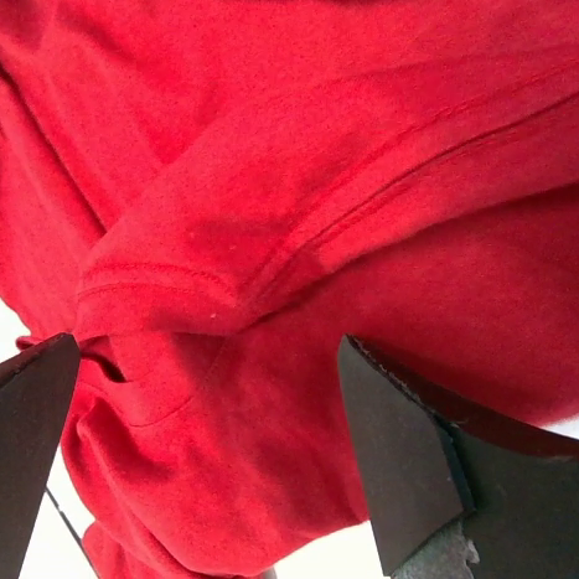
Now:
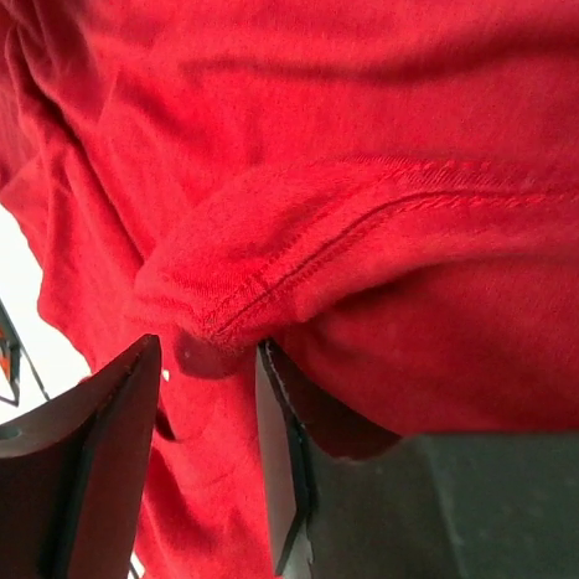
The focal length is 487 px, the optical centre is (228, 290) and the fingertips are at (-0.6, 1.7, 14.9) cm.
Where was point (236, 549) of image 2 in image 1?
[191, 475]
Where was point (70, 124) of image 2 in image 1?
out of view
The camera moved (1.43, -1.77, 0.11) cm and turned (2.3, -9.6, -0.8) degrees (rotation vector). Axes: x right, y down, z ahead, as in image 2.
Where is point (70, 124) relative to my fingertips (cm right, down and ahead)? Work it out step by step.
In image 1: out of view, so can't triangulate
Depth by eye ≈ 25.4 cm
Right of the camera = (x − centre x) × depth ÷ focal length = (70 − 228) × 25.4 ÷ 487 = -8.2 cm
Down from the camera = (y − centre y) × depth ÷ focal length = (124 − 290) × 25.4 ÷ 487 = -8.7 cm
From the fingertips = (right, down, depth) − fingertips = (-8.2, -8.7, 25.4) − (-0.6, 1.7, 14.9) = (-7.6, -10.4, 10.5) cm
Between the fingers? no
